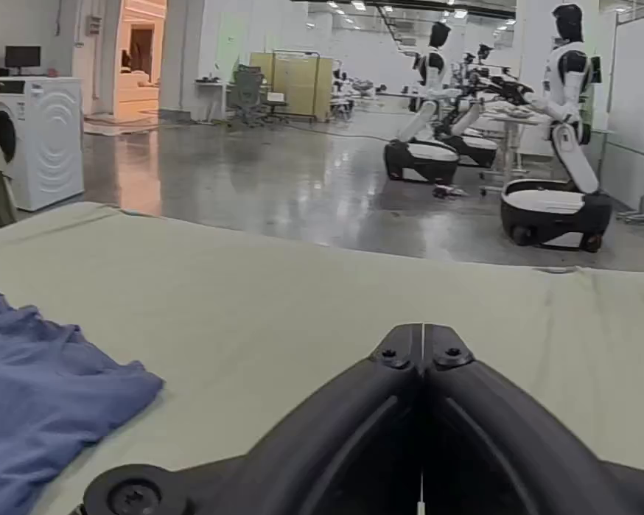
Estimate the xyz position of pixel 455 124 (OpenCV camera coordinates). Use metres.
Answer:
(1.601, -1.587, 4.683)

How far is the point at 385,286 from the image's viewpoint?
3.162 feet

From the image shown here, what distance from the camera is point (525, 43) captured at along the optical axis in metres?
4.713

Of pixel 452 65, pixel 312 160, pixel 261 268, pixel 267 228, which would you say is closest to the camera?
pixel 261 268

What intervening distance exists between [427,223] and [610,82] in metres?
2.545

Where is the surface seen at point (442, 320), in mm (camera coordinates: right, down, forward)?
(233, 132, 813)

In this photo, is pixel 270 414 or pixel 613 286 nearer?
pixel 270 414

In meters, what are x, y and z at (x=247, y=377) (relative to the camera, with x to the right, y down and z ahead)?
(-0.120, 0.189, 0.649)

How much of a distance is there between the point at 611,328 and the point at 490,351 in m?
0.291

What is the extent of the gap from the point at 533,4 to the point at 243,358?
601.7 centimetres

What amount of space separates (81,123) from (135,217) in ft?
6.603

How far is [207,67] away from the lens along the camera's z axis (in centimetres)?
662.6

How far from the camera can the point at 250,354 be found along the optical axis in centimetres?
70.4

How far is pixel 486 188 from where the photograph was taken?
3681mm

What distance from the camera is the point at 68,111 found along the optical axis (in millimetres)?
2533

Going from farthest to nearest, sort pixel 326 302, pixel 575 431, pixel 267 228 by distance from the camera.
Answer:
1. pixel 267 228
2. pixel 326 302
3. pixel 575 431

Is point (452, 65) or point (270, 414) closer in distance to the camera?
point (270, 414)

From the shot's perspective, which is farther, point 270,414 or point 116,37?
point 116,37

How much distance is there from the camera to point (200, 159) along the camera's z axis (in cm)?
453.8

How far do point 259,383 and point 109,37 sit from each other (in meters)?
8.295

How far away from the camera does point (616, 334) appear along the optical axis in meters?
0.697

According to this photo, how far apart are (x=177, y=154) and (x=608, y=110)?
476.1 centimetres

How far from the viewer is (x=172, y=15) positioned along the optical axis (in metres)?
6.256
